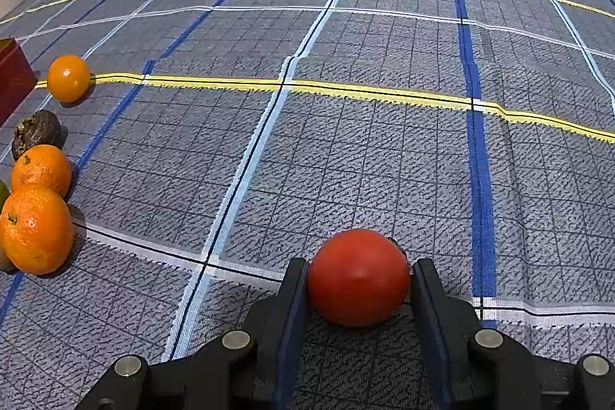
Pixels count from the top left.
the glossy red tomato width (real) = 3.0 centimeters
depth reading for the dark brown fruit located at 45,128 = 15.7 centimeters
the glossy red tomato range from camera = 10.2 centimeters
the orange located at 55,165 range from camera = 13.7 centimeters
